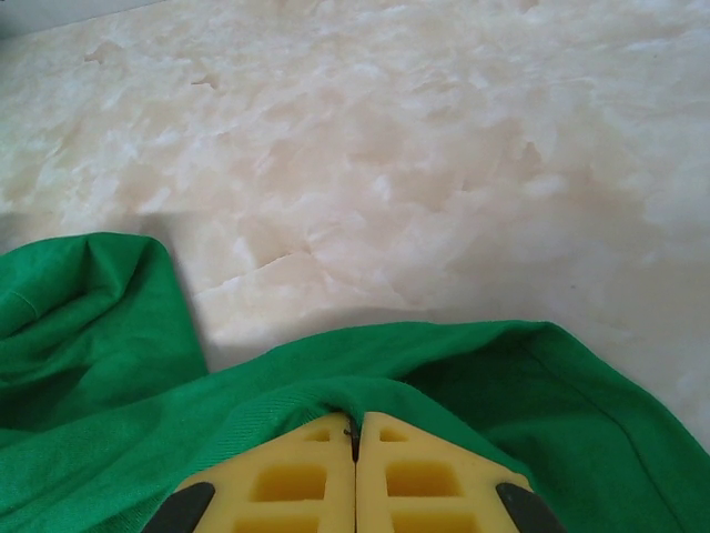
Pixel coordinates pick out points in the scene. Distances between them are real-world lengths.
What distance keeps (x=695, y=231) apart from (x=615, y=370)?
6.7cm

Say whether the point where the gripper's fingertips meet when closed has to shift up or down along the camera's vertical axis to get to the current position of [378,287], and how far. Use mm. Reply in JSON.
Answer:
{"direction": "up", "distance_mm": 28}

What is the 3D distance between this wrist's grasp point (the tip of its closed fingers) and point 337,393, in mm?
10

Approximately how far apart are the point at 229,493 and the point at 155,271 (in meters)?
0.218

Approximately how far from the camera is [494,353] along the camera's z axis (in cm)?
17.3

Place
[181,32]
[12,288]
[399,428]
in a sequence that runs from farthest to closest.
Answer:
[181,32], [12,288], [399,428]

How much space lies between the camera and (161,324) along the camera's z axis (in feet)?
0.766

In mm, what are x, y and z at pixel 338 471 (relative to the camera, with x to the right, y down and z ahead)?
(-3, 31, 67)

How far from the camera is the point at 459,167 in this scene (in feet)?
0.733

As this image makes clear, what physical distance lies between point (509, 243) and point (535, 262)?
0.014 m

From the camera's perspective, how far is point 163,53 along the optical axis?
36.4 cm

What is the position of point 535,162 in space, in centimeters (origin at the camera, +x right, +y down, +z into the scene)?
(8.7, -5.3, 21.1)

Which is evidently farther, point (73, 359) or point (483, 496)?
point (73, 359)

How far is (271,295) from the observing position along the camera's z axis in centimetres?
22.8

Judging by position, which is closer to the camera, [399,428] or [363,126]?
[399,428]

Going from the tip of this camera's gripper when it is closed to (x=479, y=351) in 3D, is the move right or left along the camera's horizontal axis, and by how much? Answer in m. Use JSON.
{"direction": "right", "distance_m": 0.049}

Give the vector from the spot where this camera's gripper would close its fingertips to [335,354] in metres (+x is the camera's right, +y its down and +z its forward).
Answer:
(-0.009, 0.000, 0.092)

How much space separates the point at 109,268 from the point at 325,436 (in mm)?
215

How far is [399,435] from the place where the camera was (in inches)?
3.16

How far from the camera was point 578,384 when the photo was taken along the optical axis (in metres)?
0.160

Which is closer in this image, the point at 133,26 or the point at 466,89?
the point at 466,89

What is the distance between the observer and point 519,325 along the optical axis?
6.60 inches

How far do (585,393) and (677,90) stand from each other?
0.498 ft

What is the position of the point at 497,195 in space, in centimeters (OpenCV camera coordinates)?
(6.8, -3.6, 21.0)

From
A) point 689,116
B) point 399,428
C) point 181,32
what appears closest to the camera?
point 399,428

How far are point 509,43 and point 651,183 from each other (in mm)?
116

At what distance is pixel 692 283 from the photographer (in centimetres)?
16.7
